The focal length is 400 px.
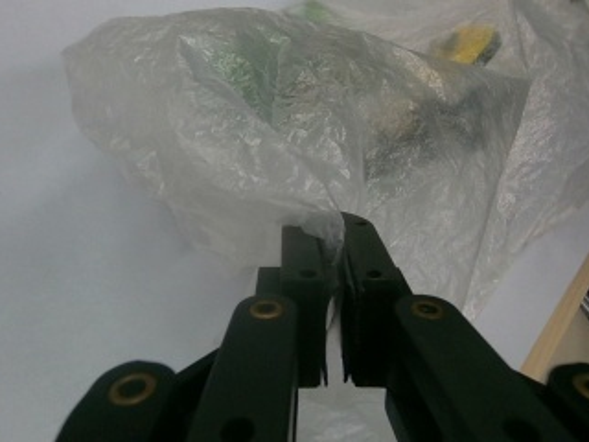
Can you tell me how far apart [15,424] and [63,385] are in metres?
0.02

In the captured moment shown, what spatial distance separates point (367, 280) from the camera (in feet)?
0.26

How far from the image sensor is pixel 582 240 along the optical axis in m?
0.36

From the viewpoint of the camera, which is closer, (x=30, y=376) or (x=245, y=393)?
(x=245, y=393)

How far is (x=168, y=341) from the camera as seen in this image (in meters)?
0.19

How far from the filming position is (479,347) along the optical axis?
61 millimetres

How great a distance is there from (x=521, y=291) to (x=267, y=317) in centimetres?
29.3

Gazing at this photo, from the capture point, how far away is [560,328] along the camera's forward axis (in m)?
0.32

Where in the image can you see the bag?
(282, 118)

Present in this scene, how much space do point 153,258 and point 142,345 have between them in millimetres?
43

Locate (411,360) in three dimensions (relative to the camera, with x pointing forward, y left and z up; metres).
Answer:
(0.063, -0.018, -0.022)

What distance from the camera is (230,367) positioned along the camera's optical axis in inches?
2.27

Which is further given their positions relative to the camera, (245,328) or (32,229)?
(32,229)

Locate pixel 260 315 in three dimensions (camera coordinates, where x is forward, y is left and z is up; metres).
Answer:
(0.070, 0.006, -0.017)

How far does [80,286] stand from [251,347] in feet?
0.51

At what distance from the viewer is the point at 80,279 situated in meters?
0.19

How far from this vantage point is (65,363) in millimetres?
173
